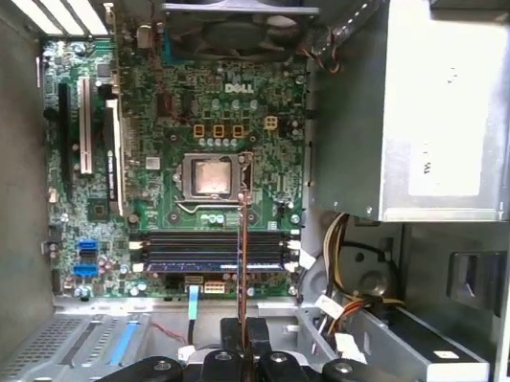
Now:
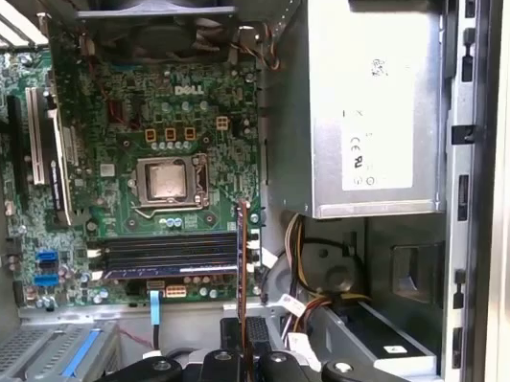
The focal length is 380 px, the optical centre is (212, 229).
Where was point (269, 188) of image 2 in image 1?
[312, 189]
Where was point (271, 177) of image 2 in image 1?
[315, 179]
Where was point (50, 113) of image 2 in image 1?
[109, 103]
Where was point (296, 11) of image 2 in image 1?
[372, 16]
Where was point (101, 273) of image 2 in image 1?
[142, 265]
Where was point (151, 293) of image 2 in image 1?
[191, 288]
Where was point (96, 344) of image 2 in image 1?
[135, 336]
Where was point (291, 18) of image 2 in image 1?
[365, 23]
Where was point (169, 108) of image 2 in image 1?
[219, 105]
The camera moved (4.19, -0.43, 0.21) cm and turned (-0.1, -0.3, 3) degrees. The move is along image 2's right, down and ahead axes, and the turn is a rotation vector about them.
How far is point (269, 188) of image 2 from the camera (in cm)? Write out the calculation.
Same point in image 1: (312, 189)
Lens distortion: small
Corrected for the turn = (312, 189) rotated by (0.1, 0.3, -3) degrees = (312, 183)
Disparity in x = 312 - 269 = 43 px
Pixels from centre = 312 - 212 = 100 px
Depth = (focal length * move right - pixels from centre * move ahead) / disparity = (380 * 4.19 - 100 * 0.21) / 43 = (1592.2 - 21) / 43 = 1571.2 / 43 = 36.5 cm
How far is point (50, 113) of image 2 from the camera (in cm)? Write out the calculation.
Same point in image 1: (109, 103)
Lens distortion: small
Corrected for the turn = (109, 103) rotated by (0.1, 0.3, -3) degrees = (105, 108)
Disparity in x = 105 - 50 = 55 px
Pixels from centre = 105 - 212 = -107 px
Depth = (focal length * move right - pixels from centre * move ahead) / disparity = (380 * 4.19 - (-107) * 0.21) / 55 = (1592.2 - (-22.47)) / 55 = 1614.67 / 55 = 29.4 cm
